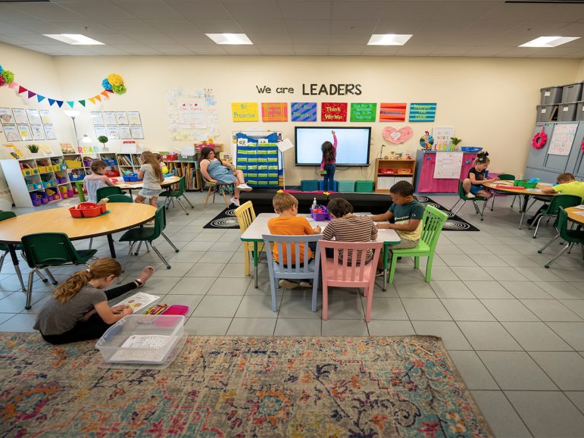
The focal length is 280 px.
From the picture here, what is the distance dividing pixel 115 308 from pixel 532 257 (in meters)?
5.00

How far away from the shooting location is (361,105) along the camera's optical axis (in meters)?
7.08

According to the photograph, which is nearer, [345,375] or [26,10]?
[345,375]

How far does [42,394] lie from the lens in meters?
2.06

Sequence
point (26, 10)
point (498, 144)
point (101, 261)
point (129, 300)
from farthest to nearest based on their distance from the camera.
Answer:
point (498, 144), point (26, 10), point (129, 300), point (101, 261)

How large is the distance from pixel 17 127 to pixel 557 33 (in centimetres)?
1111

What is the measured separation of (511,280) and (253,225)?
3.09 m

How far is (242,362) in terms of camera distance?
2186 millimetres

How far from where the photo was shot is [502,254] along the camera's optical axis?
371 centimetres

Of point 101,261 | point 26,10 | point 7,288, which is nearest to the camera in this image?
point 101,261

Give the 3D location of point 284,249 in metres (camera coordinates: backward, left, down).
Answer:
(-2.64, 0.06, 0.29)

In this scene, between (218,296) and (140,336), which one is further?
(218,296)

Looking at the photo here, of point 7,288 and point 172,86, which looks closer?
point 7,288

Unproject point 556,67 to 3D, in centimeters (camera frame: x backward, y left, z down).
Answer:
(-631, -653, -374)

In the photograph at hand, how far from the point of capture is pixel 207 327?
259cm

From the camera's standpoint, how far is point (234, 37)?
230 inches

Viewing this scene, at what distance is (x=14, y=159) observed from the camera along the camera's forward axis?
633 centimetres

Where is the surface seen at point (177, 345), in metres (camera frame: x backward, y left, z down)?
(-2.37, 0.91, 1.03)

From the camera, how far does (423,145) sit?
7.06m

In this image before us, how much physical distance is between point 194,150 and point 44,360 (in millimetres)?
6062

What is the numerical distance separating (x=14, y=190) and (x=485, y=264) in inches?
358

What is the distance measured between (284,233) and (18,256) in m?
4.06

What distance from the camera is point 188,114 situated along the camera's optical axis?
7.57 metres
